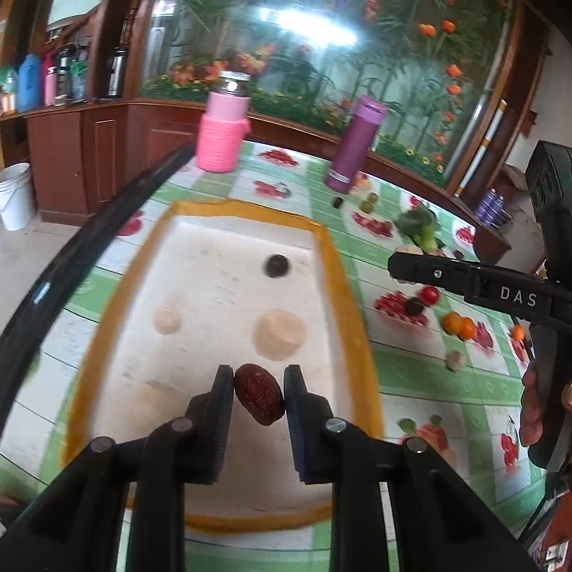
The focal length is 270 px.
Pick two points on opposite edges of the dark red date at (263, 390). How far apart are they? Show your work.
Actual span ≈ 1.9 cm
Edge pixels: (241, 405), (277, 381)
Span in pixels = √((277 - 241)² + (405 - 381)²) = 43 px
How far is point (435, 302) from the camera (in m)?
0.32
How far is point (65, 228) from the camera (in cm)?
128.1
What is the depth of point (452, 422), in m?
0.22
